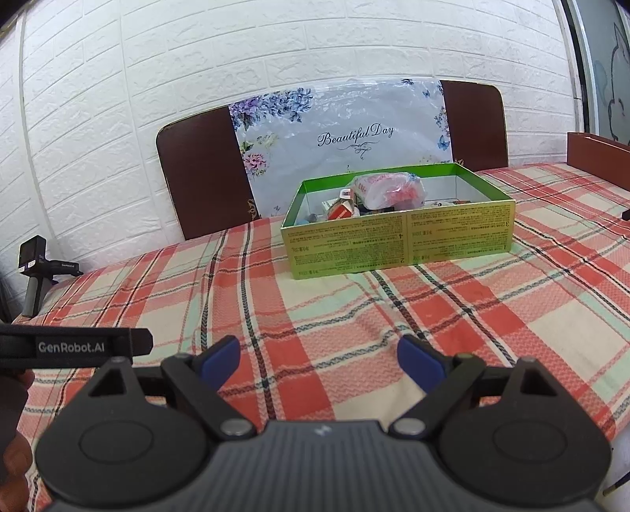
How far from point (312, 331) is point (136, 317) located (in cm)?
25.0

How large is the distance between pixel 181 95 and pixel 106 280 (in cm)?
40.2

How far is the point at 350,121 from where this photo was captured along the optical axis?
0.55 m

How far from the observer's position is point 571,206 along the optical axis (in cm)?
39.9

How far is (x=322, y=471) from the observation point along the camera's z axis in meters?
0.04

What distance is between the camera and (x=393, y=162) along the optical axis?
605mm

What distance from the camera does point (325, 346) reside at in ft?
0.79

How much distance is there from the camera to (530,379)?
71 millimetres

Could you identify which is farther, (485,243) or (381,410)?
(485,243)

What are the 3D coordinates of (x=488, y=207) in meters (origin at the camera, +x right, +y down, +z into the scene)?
(0.186, -0.072, 0.287)

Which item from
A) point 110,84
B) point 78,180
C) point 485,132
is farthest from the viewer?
point 485,132

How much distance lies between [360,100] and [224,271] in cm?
44.0

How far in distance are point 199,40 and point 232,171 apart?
0.31 metres

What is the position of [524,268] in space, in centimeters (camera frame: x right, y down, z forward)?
(22.7, -0.4, 27.4)

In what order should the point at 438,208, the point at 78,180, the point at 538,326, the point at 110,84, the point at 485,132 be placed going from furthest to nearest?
the point at 485,132
the point at 78,180
the point at 110,84
the point at 438,208
the point at 538,326

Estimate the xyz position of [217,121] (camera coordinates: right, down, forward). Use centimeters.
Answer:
(-20.6, -29.7, 50.0)

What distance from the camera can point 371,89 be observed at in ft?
1.74

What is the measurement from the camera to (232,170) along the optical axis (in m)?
0.55

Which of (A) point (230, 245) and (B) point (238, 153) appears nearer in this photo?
(A) point (230, 245)

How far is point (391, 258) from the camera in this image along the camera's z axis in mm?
329

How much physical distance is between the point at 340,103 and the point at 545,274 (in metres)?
0.49

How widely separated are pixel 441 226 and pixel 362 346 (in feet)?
0.54

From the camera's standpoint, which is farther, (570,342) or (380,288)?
(380,288)
